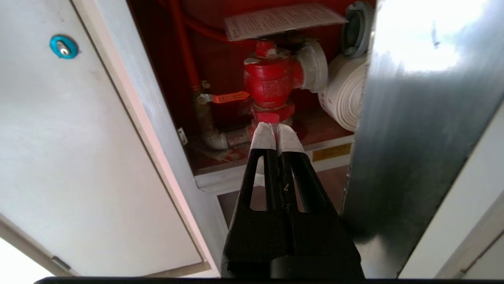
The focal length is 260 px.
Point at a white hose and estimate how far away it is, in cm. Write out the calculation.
Location: (340, 97)
Opposite edges: (336, 121), (346, 57)
Apparent size = sqrt((346 - 336)^2 + (121 - 57)^2) = 65 px
Actual size: about 13.9 cm
Depth = focal length * actual size / apparent size = 260 * 13.9 / 65 = 55.6 cm
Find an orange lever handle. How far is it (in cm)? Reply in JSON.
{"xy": [219, 99], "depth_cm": 50.8}
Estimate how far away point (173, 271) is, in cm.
118.6
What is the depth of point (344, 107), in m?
0.561
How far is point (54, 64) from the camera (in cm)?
56.3
